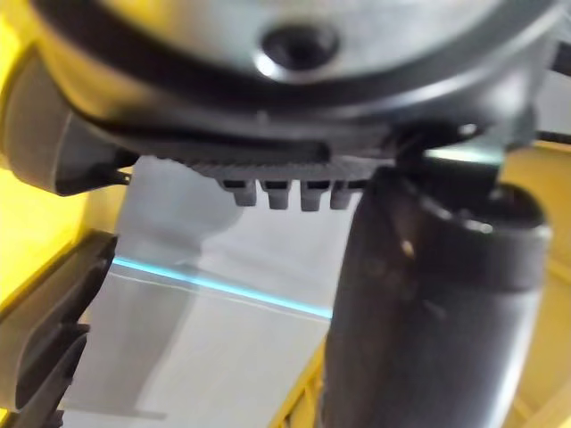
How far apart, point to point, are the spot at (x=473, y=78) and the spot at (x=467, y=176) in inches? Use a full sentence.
Going straight from the spot at (x=473, y=78) to the spot at (x=467, y=176) covers 0.7 inches.
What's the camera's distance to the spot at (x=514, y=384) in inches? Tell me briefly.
The camera depth at the spot at (x=514, y=384) is 2.0 inches.
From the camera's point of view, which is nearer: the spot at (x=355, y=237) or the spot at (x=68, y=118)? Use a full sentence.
When the spot at (x=355, y=237) and the spot at (x=68, y=118) are compared by distance to the camera, the closer is the spot at (x=355, y=237).
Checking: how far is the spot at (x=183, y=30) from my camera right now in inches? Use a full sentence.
From the lens, the spot at (x=183, y=30) is about 1.9 inches away.
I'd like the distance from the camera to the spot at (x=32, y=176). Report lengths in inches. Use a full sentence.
The camera is separated from the spot at (x=32, y=176) by 8.4 inches.
